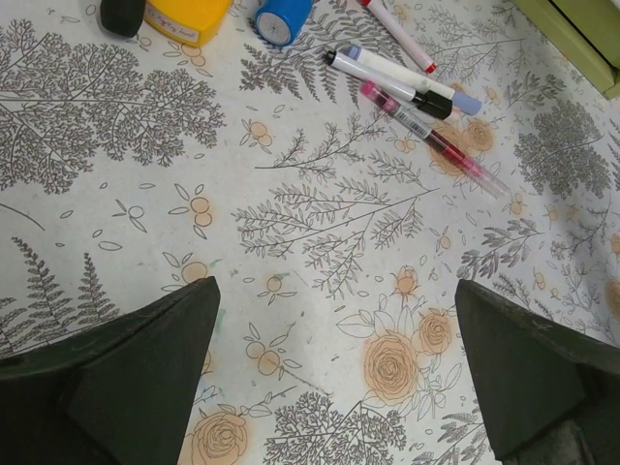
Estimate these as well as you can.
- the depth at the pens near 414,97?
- ~12.0 in
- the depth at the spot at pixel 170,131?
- ~9.2 in
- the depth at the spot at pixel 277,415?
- ~8.5 in
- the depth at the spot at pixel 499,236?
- ~12.5 in
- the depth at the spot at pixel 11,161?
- ~7.9 in
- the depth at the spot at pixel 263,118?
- ~10.2 in
